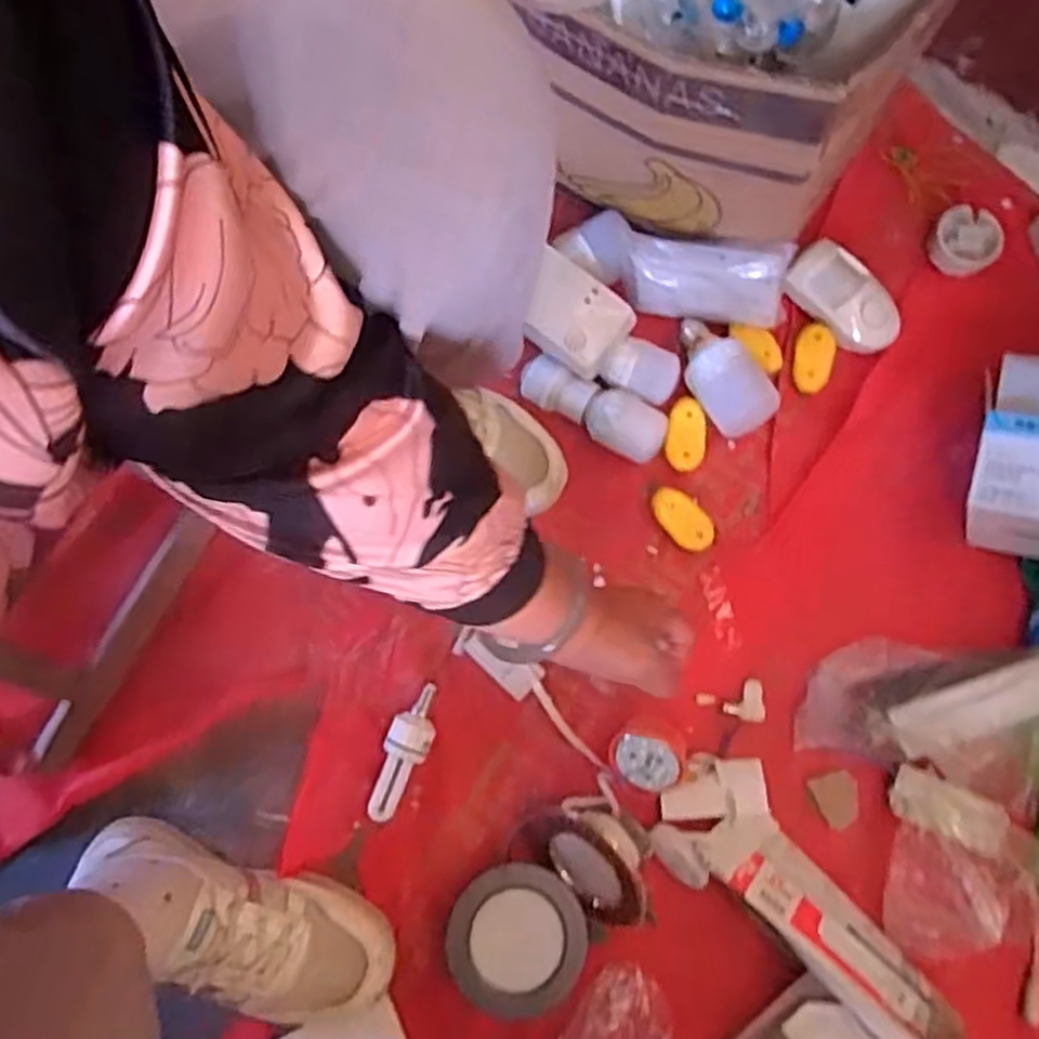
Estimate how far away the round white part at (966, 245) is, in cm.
73.5
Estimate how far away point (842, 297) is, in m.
0.693
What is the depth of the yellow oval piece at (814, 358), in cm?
70.3
